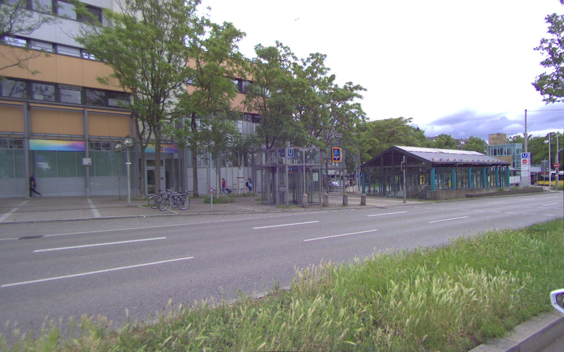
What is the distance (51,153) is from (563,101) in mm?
29427

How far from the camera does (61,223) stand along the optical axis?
1151 cm

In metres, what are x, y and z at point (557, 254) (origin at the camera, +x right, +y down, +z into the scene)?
(4.54, 1.22, 4.81)

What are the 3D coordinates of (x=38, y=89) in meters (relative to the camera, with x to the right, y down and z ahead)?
(-21.96, -7.59, 25.86)

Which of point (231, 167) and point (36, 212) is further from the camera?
point (231, 167)

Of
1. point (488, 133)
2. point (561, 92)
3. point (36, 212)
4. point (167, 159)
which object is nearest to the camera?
point (561, 92)

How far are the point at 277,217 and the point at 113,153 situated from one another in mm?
18685

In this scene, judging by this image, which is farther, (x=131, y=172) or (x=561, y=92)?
(x=131, y=172)

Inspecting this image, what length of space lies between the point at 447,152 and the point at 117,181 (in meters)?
29.2

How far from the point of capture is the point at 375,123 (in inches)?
1390

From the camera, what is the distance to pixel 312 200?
63.0 feet

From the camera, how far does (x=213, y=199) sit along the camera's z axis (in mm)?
19334

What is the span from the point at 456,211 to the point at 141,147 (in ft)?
67.3

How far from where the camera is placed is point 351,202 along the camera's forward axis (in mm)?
18972

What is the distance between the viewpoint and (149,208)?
15577 millimetres

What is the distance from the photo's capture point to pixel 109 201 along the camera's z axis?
731 inches

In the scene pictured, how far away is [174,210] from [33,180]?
13.7m

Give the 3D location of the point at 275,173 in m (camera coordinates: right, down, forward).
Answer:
(-0.55, -0.29, 17.63)

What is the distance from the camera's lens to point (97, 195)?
22.3 meters

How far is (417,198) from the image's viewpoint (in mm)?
22861

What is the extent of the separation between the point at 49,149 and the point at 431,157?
3165 cm

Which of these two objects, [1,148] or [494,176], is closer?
[1,148]

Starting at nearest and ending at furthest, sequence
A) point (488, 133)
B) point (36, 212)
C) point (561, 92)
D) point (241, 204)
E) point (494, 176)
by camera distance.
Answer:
point (561, 92) → point (36, 212) → point (241, 204) → point (494, 176) → point (488, 133)
